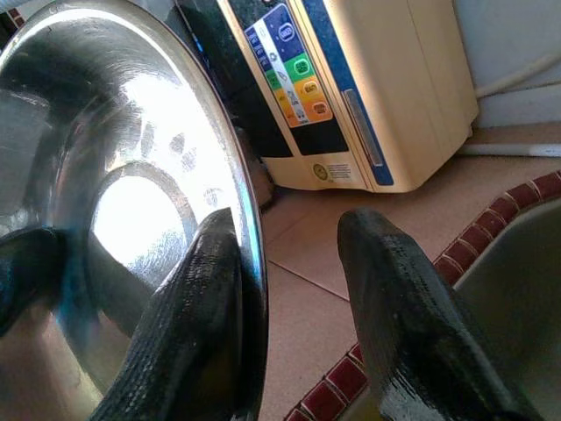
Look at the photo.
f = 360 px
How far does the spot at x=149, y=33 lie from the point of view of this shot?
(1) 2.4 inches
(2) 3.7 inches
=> (2) 3.7 inches
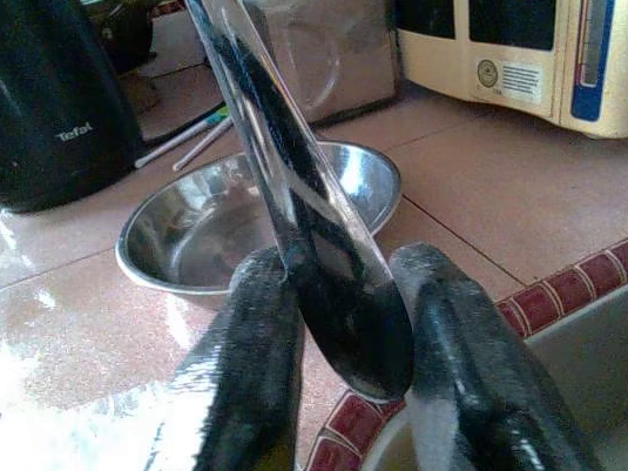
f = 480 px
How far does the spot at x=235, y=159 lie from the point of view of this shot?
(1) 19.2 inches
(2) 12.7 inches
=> (2) 12.7 inches
